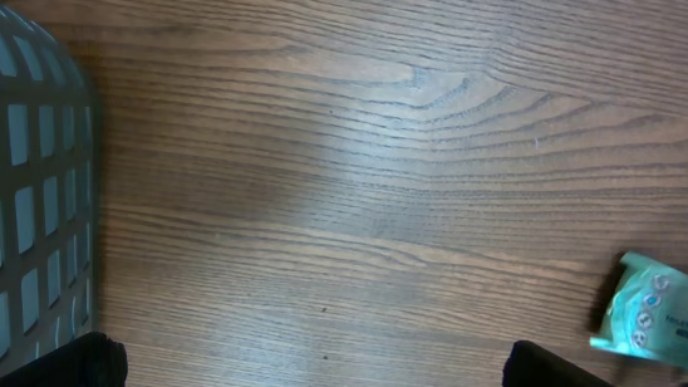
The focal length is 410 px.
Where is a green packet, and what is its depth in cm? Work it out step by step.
Position in the image: (655, 324)
Edge pixels: (649, 359), (670, 268)
Span in the image = sqrt((670 - 649)**2 + (359 - 268)**2) = 93 px
True span ~ 7.1 cm
Depth = focal length * true span / span in the image = 410 * 7.1 / 93 = 31.3 cm
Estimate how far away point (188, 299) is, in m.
0.31
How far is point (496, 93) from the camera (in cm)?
27.8
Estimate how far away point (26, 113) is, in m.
0.17
